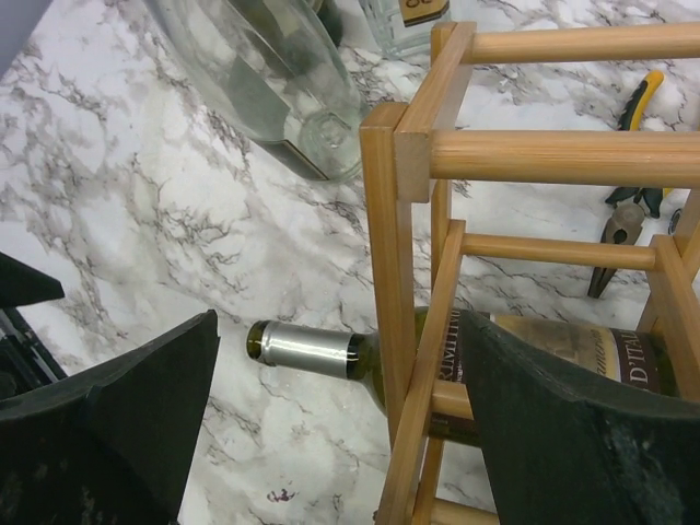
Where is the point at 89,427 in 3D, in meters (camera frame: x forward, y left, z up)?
(0.076, 0.048, -0.029)

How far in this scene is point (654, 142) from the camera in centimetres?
9.4

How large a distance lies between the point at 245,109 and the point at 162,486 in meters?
0.195

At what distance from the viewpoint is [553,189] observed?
1.043 ft

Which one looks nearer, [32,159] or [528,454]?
[528,454]

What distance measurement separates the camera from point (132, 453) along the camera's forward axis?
9.1cm

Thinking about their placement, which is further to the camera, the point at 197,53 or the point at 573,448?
the point at 197,53

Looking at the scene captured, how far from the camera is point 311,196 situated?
37.7cm

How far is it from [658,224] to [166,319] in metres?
0.413

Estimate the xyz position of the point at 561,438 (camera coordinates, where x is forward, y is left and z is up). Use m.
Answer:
(0.075, -0.037, -0.030)

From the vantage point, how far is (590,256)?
22.4 cm

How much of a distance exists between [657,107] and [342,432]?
33.7cm

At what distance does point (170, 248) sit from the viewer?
16.35 inches

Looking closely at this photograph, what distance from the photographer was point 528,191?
0.323 meters

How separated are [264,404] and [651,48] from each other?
34.5 centimetres

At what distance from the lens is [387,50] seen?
0.360 meters

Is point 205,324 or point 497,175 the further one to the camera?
point 205,324
